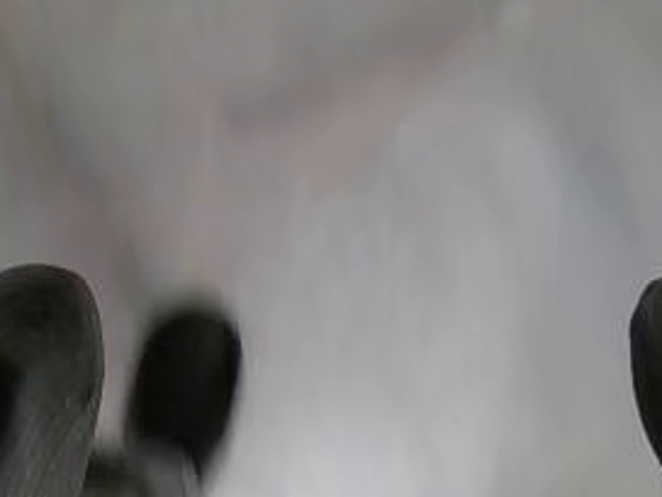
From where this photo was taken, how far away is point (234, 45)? about 25.2 inches
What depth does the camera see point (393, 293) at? about 25.7 inches
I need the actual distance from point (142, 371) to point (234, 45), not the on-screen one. about 8.8 inches
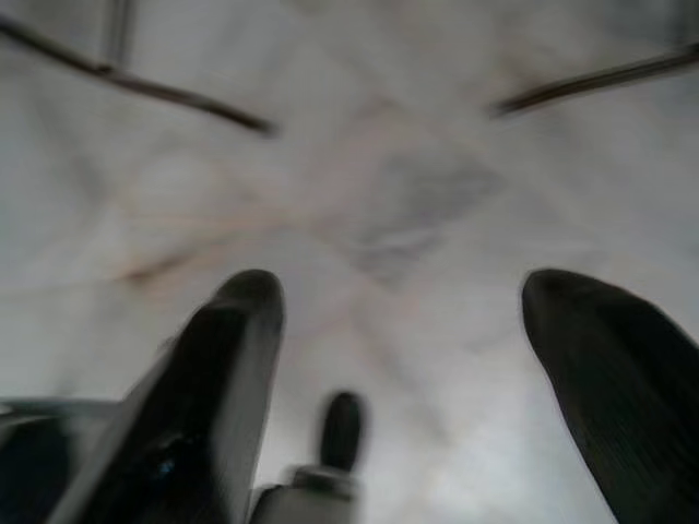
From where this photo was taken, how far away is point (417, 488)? about 25.2 inches
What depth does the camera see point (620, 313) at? about 2.8 inches
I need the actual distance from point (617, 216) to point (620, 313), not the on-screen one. about 32.5 inches
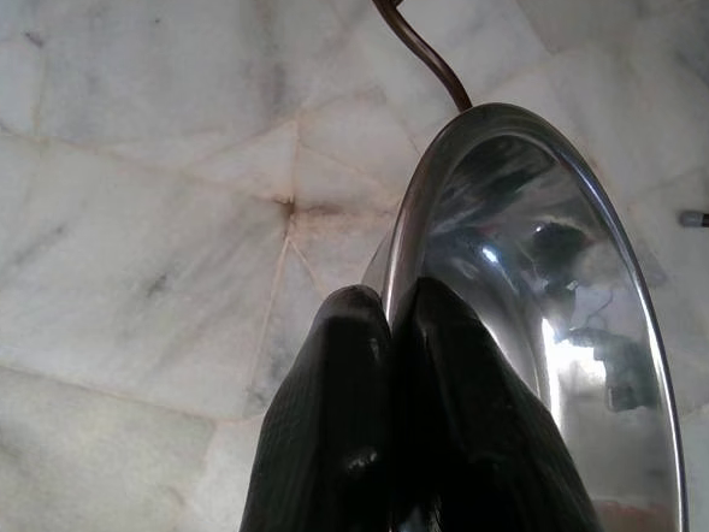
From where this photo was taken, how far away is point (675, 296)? about 32.0 inches
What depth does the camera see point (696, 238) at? about 32.7 inches
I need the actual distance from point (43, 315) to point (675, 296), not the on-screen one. about 38.5 inches
